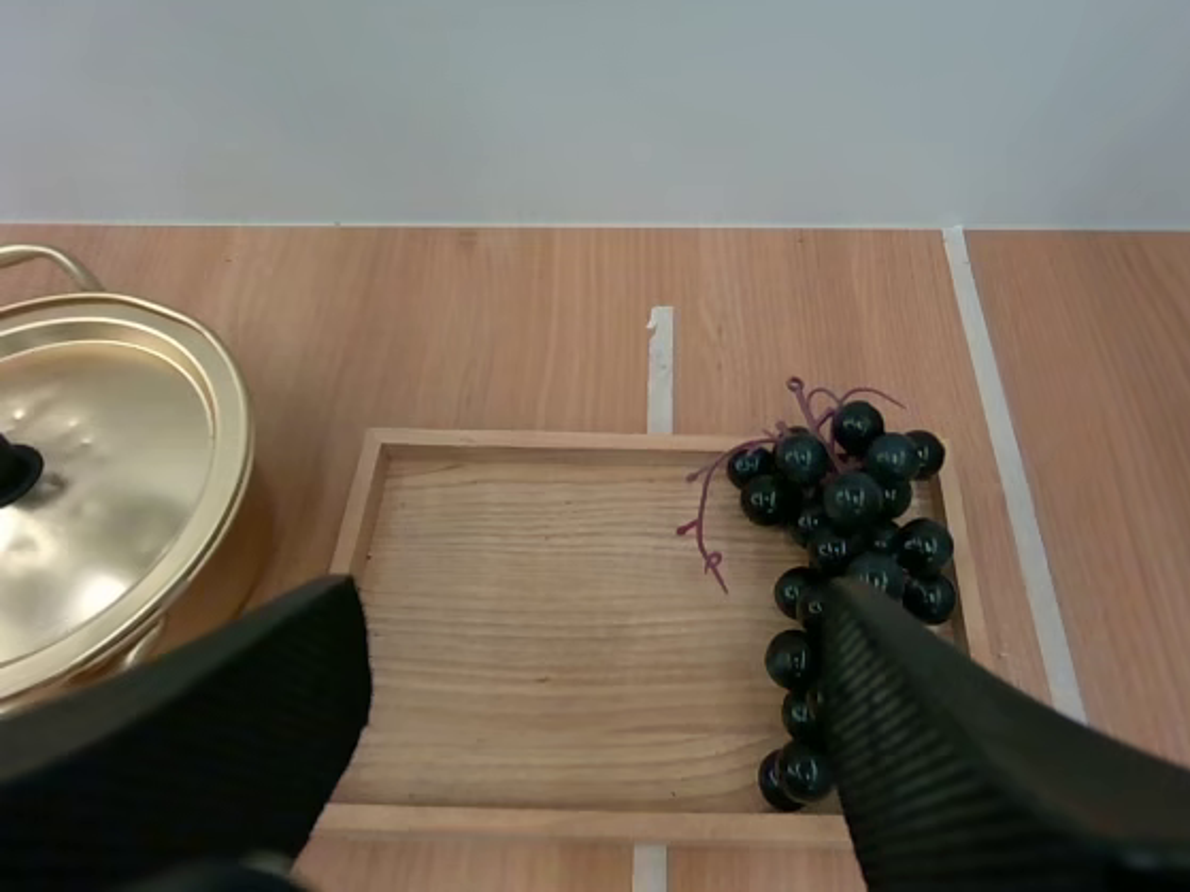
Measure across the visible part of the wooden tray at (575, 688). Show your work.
True size ≈ 15.6 cm
Edge pixels: (584, 835), (594, 435)
Size in the image = √((594 − 584)² + (835 − 435)²) = 400 px
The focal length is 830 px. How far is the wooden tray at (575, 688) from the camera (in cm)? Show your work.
Depth = focal length × true size ÷ size in the image = 830 × 15.6 ÷ 400 = 32.4 cm
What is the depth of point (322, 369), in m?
0.41
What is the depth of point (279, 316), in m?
0.43
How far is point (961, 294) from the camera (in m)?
0.44
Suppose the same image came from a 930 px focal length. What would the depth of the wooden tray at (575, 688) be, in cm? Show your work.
Depth = focal length × true size ÷ size in the image = 930 × 15.6 ÷ 400 = 36.3 cm
